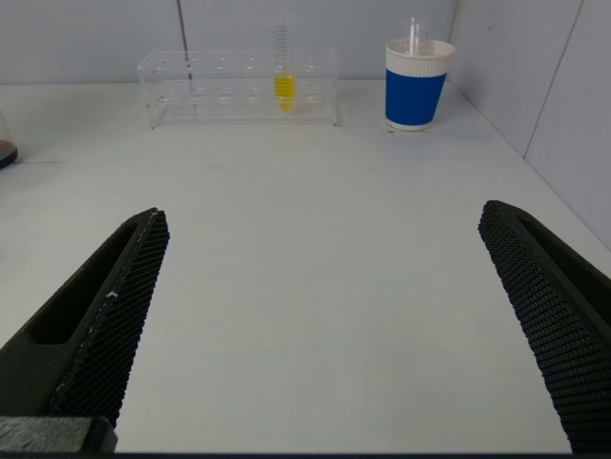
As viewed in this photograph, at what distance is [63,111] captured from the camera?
22.09 inches

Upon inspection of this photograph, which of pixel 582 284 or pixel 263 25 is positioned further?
pixel 263 25

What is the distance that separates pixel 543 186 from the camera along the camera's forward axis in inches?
16.19

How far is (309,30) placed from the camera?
0.625m

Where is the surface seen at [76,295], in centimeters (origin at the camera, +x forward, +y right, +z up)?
(8.8, -5.0, -1.4)

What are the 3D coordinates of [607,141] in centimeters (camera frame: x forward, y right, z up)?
(33.4, 23.9, 7.0)

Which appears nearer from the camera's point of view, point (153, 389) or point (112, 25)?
point (153, 389)

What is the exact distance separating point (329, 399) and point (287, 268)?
11.0 cm

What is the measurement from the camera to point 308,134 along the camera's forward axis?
1.647ft

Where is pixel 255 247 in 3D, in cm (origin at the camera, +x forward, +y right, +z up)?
(33.2, -4.0, -1.5)

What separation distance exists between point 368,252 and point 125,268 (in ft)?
0.825

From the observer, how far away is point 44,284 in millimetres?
296

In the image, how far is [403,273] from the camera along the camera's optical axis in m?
0.311

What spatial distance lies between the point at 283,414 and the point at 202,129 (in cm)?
38.3

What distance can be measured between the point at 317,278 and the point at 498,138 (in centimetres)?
32.2

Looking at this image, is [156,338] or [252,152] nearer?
[156,338]

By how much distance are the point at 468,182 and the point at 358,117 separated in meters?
0.185

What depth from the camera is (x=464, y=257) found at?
1.066 feet

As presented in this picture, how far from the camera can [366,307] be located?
0.282 m

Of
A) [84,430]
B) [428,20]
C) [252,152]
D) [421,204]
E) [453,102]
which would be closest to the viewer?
[84,430]

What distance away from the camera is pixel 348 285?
30.0 centimetres

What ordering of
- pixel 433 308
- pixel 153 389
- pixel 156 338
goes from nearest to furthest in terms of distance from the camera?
pixel 153 389
pixel 156 338
pixel 433 308

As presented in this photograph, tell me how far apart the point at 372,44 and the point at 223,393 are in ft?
1.889
